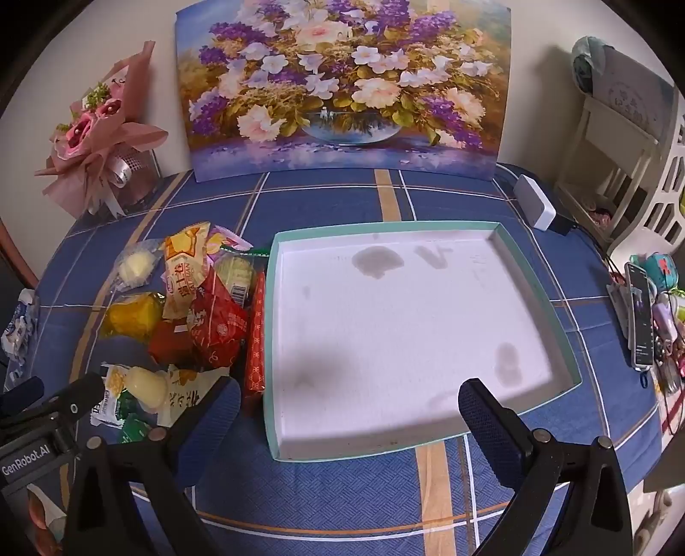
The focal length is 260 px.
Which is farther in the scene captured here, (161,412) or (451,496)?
(161,412)

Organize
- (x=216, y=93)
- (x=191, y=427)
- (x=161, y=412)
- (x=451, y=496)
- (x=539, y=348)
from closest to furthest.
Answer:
(x=191, y=427) < (x=451, y=496) < (x=161, y=412) < (x=539, y=348) < (x=216, y=93)

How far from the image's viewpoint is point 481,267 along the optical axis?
29.4 cm

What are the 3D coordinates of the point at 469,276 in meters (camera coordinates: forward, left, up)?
(0.286, -0.144, 0.030)

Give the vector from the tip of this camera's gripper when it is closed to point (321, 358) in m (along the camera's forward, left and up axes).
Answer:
(0.102, 0.024, -0.015)

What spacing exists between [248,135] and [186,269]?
312mm

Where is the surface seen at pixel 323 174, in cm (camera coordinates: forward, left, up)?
(42.1, 4.2, 22.2)

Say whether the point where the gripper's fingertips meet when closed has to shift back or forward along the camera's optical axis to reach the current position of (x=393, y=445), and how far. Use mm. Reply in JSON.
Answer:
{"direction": "forward", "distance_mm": 59}

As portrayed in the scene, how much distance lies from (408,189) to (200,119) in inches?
15.87

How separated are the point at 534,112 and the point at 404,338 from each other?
2.009ft

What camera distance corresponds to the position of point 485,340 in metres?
0.239

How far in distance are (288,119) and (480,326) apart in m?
0.428

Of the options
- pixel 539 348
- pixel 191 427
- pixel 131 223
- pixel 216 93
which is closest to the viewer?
pixel 191 427

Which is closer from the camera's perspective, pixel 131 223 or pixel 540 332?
pixel 540 332

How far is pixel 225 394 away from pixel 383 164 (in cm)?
45.3

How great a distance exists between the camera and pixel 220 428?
8.1 cm

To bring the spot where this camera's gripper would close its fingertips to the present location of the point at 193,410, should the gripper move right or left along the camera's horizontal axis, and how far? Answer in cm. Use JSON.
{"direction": "left", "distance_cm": 5.4}

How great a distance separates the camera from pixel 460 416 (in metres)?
0.198

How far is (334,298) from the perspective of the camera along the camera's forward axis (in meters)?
0.268

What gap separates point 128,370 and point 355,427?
0.237 m

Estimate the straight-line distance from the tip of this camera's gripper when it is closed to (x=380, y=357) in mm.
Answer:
107

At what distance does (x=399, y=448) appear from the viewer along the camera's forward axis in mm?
171

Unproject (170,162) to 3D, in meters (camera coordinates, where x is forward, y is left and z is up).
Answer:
(0.450, 0.414, 0.327)

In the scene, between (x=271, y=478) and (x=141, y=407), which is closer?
(x=271, y=478)

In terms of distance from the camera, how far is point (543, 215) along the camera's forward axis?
0.322 meters

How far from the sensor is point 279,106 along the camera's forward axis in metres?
0.343

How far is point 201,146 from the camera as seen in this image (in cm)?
38.0
